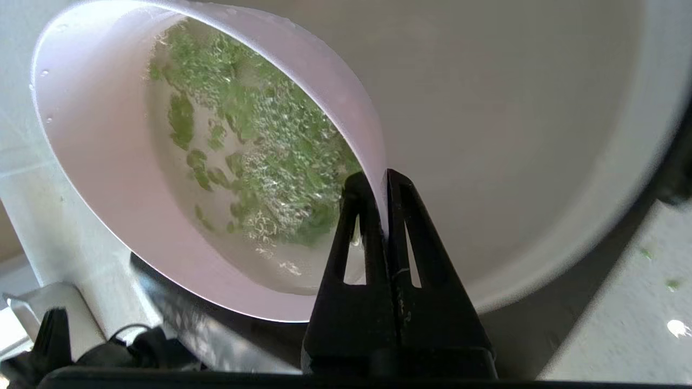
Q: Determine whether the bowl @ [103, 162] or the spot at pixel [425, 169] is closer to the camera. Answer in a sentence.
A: Measured from the camera, the closer of the bowl @ [103, 162] and the spot at pixel [425, 169] is the bowl @ [103, 162].
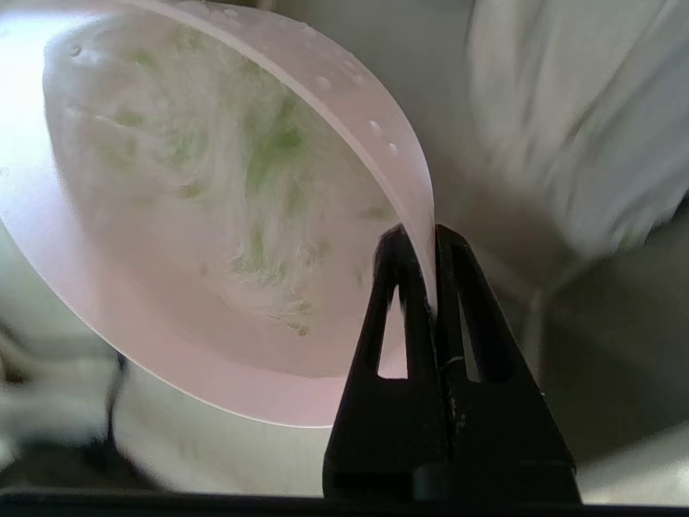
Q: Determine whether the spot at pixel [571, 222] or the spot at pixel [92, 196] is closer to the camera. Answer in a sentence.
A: Measured from the camera, the closer of the spot at pixel [571, 222] and the spot at pixel [92, 196] is the spot at pixel [92, 196].
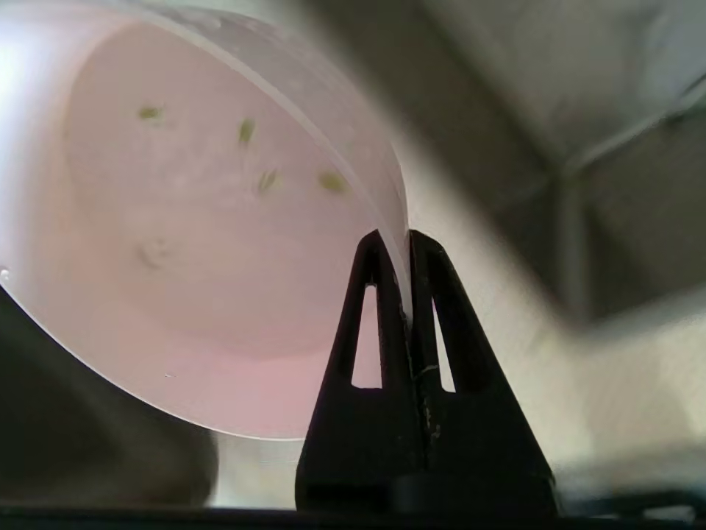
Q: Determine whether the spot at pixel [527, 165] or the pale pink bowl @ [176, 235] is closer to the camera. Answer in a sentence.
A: Measured from the camera, the closer of the spot at pixel [527, 165] and the pale pink bowl @ [176, 235] is the pale pink bowl @ [176, 235].
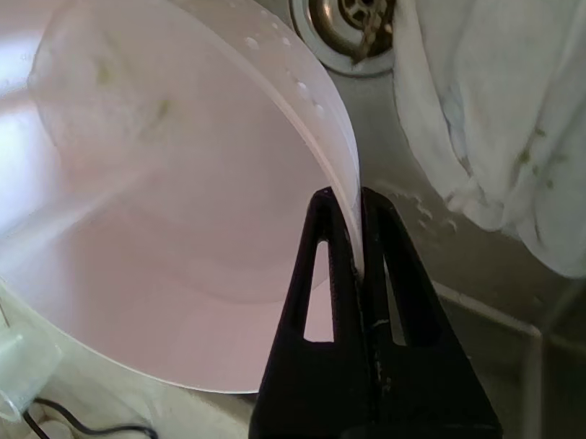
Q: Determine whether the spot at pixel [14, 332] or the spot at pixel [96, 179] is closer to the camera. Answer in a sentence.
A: Measured from the camera, the closer of the spot at pixel [14, 332] and the spot at pixel [96, 179] is the spot at pixel [96, 179].
